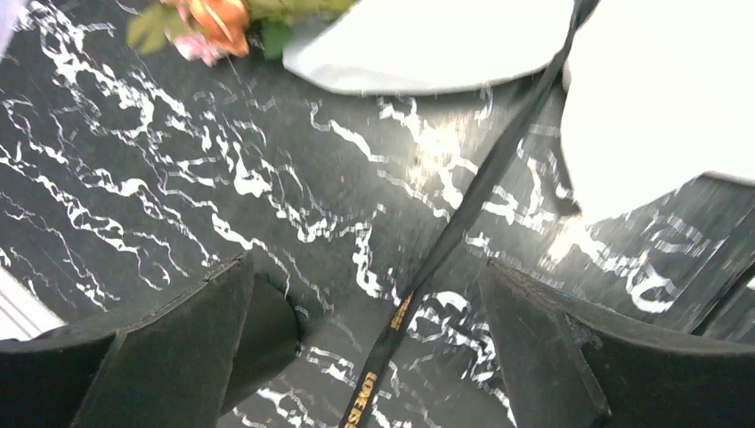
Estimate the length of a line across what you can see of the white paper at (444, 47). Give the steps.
Real size ~ 22.8 cm
Edges: (286, 47), (560, 47)
Size in the image = 560 - 286 = 274 px
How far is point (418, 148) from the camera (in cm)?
33.5
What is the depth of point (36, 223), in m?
0.434
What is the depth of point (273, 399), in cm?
37.3
